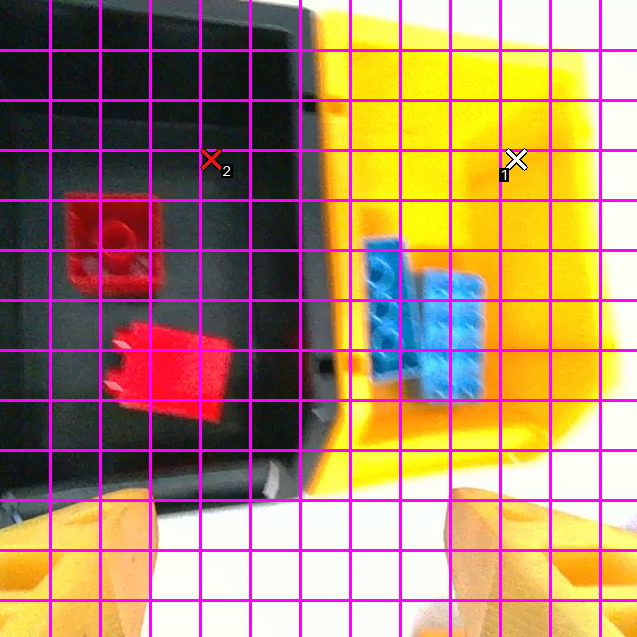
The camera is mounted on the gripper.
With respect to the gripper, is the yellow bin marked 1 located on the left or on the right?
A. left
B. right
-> B
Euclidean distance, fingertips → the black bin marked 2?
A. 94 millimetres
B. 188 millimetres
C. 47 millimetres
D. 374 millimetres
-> B
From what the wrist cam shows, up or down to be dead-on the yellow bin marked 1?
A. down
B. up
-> B
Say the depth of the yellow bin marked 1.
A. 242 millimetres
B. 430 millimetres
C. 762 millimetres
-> A
